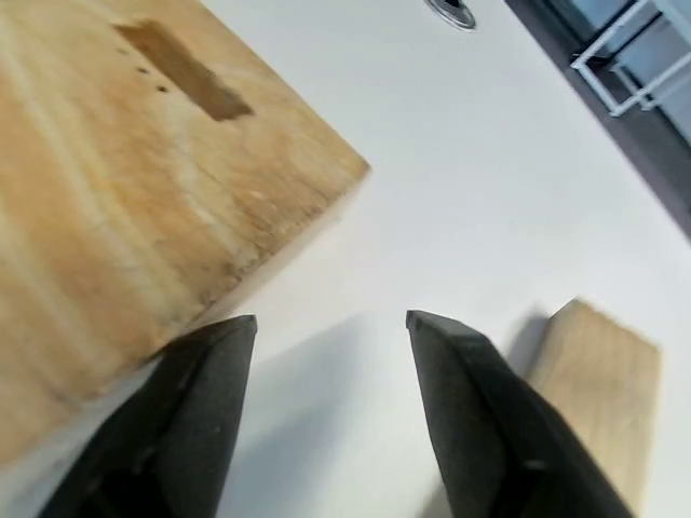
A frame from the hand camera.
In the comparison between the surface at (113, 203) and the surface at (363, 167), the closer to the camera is the surface at (113, 203).
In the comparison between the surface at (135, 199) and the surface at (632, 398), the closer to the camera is the surface at (135, 199).
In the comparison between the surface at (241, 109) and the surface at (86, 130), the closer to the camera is the surface at (86, 130).
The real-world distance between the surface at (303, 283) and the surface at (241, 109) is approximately 6.4 cm.
